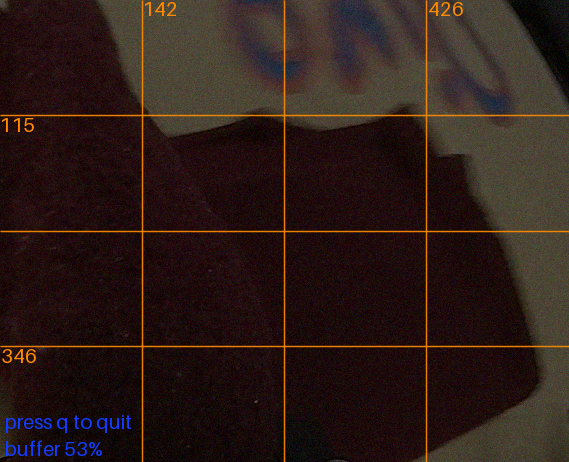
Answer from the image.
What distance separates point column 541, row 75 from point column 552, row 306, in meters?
0.339

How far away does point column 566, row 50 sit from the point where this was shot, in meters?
0.977

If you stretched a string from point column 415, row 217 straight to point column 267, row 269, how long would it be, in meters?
0.117

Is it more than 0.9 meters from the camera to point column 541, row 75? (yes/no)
no

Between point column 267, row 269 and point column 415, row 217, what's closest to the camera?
point column 267, row 269

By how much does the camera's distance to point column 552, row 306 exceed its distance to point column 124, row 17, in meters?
0.107

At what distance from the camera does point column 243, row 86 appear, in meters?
0.333

